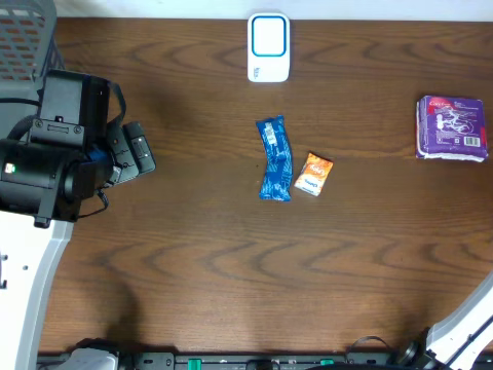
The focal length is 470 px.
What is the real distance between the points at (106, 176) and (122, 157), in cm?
4.8
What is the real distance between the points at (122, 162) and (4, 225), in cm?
20.5
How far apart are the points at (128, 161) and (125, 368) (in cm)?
32.2
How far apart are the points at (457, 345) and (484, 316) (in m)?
0.07
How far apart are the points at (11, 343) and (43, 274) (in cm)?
5.9
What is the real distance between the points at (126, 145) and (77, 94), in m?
0.14
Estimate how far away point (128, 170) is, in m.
0.58
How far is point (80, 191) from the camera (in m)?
0.43
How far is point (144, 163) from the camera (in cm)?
59.9
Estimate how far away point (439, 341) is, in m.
0.67
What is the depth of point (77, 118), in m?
0.45
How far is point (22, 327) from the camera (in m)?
0.38
